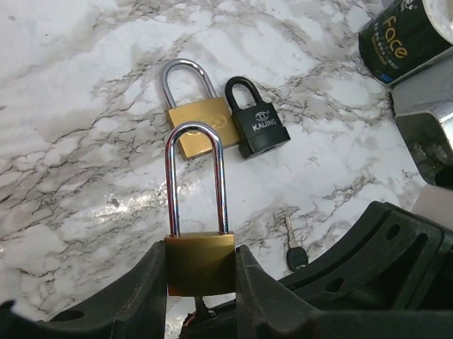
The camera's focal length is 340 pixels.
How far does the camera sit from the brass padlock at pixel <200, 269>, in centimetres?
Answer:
Maybe 14.0 cm.
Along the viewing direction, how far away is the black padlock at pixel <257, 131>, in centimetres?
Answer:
The camera is 35.3 cm from the black padlock at pixel <257, 131>.
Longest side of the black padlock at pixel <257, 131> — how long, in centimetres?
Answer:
It comes to about 9.0 cm.
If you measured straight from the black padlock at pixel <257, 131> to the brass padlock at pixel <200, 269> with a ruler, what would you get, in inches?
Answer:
Straight line: 9.6 in.
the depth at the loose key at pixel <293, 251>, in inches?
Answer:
That's 14.8 in.
